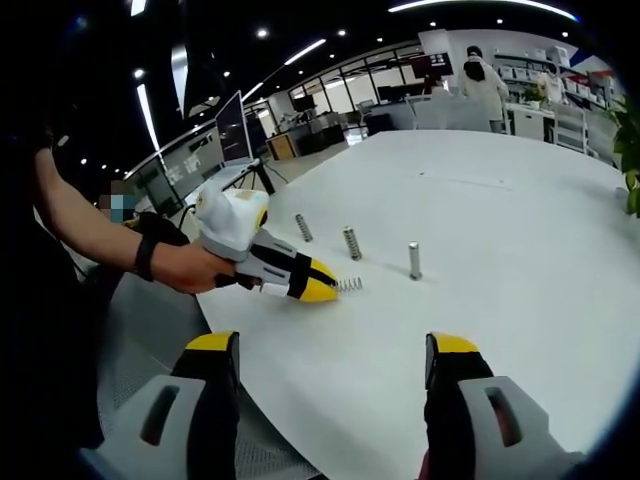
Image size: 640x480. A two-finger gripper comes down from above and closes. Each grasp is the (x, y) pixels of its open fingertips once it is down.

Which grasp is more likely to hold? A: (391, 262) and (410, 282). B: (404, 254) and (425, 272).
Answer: B

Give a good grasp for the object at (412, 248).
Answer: [[399, 272], [429, 253]]

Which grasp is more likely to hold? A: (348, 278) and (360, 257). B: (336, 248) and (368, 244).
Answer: B

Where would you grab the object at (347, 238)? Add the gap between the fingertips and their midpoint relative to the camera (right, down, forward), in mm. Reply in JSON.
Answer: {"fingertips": [[347, 255], [356, 235]], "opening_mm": 45, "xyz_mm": [35, 0, 322]}

